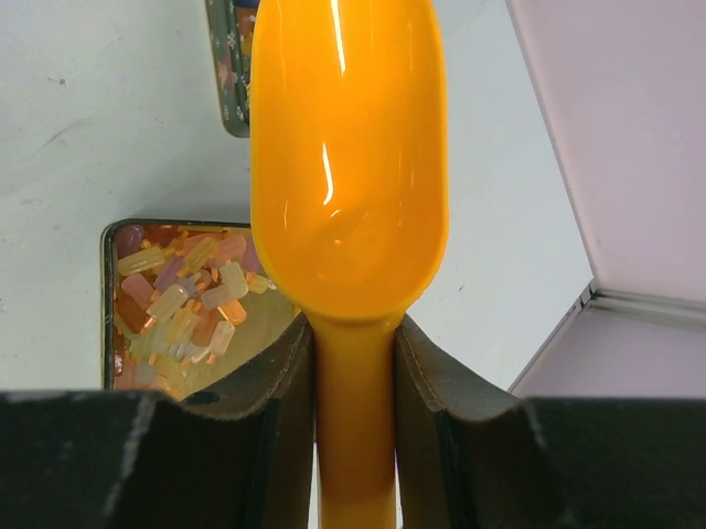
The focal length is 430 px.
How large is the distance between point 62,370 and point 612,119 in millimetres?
608

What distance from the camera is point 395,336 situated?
115mm

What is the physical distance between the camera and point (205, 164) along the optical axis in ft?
1.090

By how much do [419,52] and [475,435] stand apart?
10.6cm

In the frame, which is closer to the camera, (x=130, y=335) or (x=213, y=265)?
(x=130, y=335)

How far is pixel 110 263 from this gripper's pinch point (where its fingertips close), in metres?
0.192

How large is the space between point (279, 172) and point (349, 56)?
0.037 metres

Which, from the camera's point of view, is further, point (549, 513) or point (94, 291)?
point (94, 291)

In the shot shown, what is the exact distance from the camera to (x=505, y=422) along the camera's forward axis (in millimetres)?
37

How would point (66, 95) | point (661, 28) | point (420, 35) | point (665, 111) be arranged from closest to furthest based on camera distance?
point (420, 35), point (66, 95), point (661, 28), point (665, 111)

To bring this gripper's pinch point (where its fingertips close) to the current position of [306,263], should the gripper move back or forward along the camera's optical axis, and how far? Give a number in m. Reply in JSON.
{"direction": "back", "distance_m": 0.033}

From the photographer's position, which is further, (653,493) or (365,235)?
(365,235)

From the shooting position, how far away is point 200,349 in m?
0.331

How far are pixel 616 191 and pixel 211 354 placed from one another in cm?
54.6

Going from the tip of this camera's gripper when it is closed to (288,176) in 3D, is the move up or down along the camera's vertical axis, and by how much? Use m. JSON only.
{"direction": "up", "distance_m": 0.042}

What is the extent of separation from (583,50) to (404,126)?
48.8 cm

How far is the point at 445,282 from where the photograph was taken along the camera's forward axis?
1.596 feet

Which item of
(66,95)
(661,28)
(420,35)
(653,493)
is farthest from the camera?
(661,28)

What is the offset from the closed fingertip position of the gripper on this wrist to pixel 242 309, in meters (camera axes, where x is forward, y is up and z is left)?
(0.200, -0.017, 0.093)

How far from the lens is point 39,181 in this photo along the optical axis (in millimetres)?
276

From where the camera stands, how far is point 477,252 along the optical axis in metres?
0.511

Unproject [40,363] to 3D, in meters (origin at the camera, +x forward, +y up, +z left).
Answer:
(0.285, -0.064, 0.212)

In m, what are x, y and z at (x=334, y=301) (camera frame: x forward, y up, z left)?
(0.113, -0.009, 0.006)

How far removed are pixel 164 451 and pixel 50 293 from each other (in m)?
0.312

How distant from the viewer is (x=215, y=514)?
49mm

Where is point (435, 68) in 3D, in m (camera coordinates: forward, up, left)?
(0.118, 0.055, -0.021)

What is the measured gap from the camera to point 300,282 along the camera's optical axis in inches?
4.52
